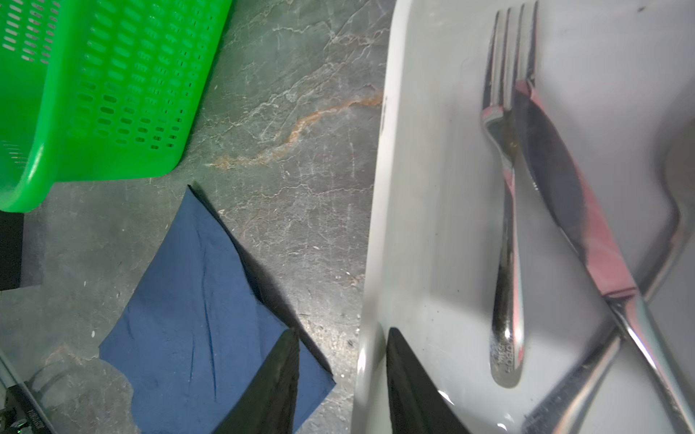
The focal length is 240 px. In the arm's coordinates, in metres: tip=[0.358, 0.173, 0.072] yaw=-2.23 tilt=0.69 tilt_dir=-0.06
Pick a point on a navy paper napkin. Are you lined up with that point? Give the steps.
Navy paper napkin: at (189, 342)
Spot straight below the gripper: (378, 306)
Gap right in the image ≈ -0.173 m
Gap up in the image ≈ -0.049 m
Image right, in the arm's axes = (cos(yaw), sin(yaw)) = (cos(-2.23), sin(-2.23)) = (-0.612, -0.790)
Image up, in the arm's axes = (-sin(yaw), cos(yaw)) = (0.790, -0.612)
Move = gap right × image right + gap up × image up = -0.173 × (-0.612, -0.790) + (-0.049) × (0.790, -0.612) = (0.067, 0.167) m
Target = tip + move = (0.358, 0.173) + (0.067, 0.167) = (0.425, 0.340) m
Distance to move = √(0.067² + 0.167²) = 0.180 m
Lined up (within 0.02 m)? 0.180 ≥ 0.02, so no
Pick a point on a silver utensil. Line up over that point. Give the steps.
Silver utensil: at (563, 187)
Spot straight below the gripper: (378, 306)
Gap right in the image ≈ 0.088 m
Gap up in the image ≈ 0.059 m
Image right, in the arm's axes = (cos(yaw), sin(yaw)) = (cos(-2.23), sin(-2.23)) = (-0.612, -0.790)
Image up, in the arm's axes = (-sin(yaw), cos(yaw)) = (0.790, -0.612)
Move = gap right × image right + gap up × image up = 0.088 × (-0.612, -0.790) + 0.059 × (0.790, -0.612) = (-0.007, -0.106) m
Target = tip + move = (0.358, 0.173) + (-0.007, -0.106) = (0.351, 0.067) m
Distance to move = √((-0.007)² + (-0.106)²) = 0.106 m
Already lined up (within 0.02 m)? 0.106 ≥ 0.02, so no
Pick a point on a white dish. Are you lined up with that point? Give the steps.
White dish: at (616, 59)
Spot straight below the gripper: (378, 306)
Gap right in the image ≈ 0.109 m
Gap up in the image ≈ 0.110 m
Image right, in the arm's axes = (cos(yaw), sin(yaw)) = (cos(-2.23), sin(-2.23)) = (-0.612, -0.790)
Image up, in the arm's axes = (-sin(yaw), cos(yaw)) = (0.790, -0.612)
Move = gap right × image right + gap up × image up = 0.109 × (-0.612, -0.790) + 0.110 × (0.790, -0.612) = (0.020, -0.153) m
Target = tip + move = (0.358, 0.173) + (0.020, -0.153) = (0.378, 0.020) m
Distance to move = √(0.020² + (-0.153)²) = 0.154 m
Lined up (within 0.02 m)? 0.154 ≥ 0.02, so no
